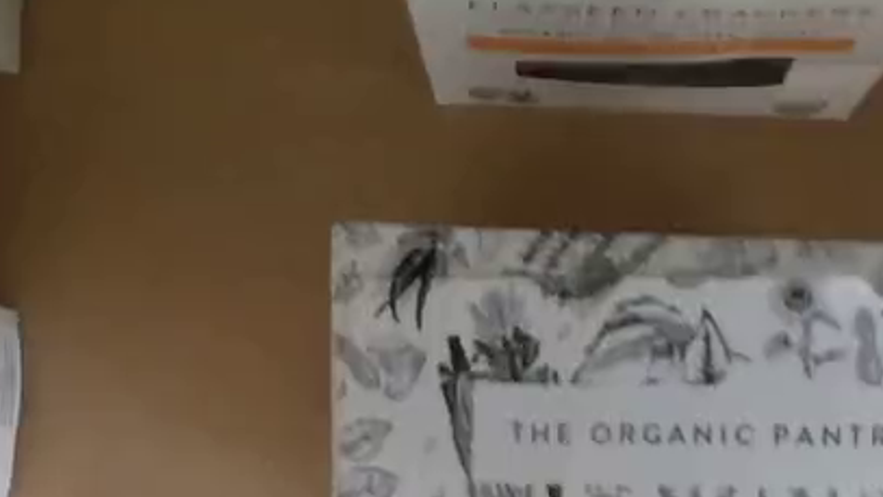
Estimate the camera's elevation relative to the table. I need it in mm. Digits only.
375
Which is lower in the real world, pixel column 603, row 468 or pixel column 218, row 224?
pixel column 218, row 224
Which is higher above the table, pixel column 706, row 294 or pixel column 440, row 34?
pixel column 706, row 294
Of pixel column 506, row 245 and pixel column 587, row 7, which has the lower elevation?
pixel column 587, row 7
